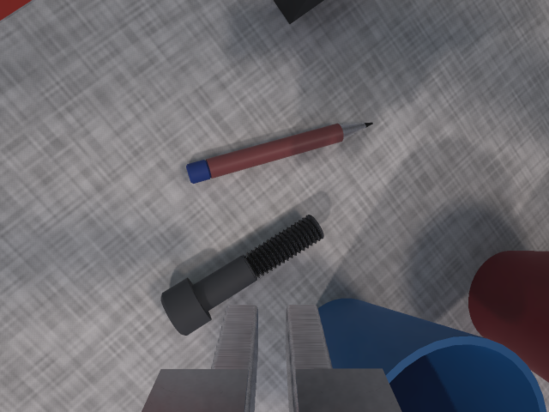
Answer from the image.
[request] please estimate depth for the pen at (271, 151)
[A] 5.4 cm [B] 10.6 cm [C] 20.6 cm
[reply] [C]
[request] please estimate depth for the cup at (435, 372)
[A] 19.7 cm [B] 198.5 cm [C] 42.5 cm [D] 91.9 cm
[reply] [A]
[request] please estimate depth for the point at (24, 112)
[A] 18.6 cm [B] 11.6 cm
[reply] [A]
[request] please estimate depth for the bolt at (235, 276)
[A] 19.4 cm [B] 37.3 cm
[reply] [A]
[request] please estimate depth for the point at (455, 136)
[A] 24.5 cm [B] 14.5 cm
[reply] [A]
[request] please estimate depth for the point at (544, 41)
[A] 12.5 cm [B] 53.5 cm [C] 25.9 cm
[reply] [C]
